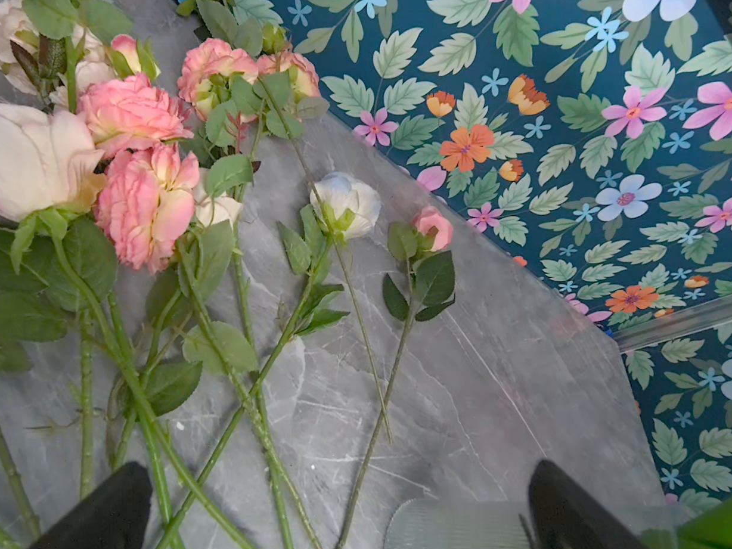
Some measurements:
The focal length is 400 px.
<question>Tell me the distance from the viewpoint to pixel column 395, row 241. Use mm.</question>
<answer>494 mm</answer>
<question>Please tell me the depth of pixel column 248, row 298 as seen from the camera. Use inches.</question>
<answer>13.2 in</answer>
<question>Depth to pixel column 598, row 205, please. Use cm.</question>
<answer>64.6 cm</answer>
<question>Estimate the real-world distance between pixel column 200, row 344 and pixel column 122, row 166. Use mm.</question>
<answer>118 mm</answer>
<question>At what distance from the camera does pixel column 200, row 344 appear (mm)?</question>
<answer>272 mm</answer>
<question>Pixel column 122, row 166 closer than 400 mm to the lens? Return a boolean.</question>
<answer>true</answer>
